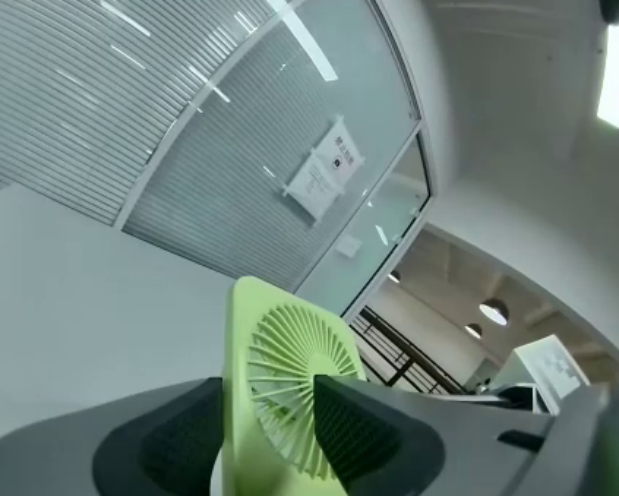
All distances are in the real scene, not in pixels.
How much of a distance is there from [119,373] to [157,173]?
0.691 meters

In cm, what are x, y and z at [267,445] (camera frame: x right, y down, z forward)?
(-1.5, 8.8, 7.5)

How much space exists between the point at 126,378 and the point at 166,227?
26.40 inches

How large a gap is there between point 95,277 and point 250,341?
1.674 ft

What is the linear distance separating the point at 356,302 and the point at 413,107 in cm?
177.0

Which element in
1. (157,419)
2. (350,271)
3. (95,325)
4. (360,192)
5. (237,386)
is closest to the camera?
(157,419)

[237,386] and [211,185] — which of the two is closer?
[237,386]

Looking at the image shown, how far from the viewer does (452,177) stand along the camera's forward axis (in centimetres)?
245.8

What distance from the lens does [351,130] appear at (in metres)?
1.180

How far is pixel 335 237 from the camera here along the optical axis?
1.481 metres

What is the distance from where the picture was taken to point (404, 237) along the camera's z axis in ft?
7.580

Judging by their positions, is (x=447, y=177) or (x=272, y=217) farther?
(x=447, y=177)

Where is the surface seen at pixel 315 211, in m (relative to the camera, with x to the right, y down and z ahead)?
(0.035, -0.205, 1.248)

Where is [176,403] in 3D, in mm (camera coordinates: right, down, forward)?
(-41, 50, 52)

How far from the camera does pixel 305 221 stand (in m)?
1.249

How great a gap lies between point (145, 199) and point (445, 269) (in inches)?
221.36

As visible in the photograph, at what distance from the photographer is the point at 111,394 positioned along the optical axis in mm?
189

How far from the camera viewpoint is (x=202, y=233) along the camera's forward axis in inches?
34.66

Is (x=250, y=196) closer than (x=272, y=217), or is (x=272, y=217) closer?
(x=250, y=196)

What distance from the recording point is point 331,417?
0.252 ft

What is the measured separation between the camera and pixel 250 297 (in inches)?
4.33

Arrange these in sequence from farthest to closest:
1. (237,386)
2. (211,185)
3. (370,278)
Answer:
1. (370,278)
2. (211,185)
3. (237,386)

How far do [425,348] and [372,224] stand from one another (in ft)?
15.426
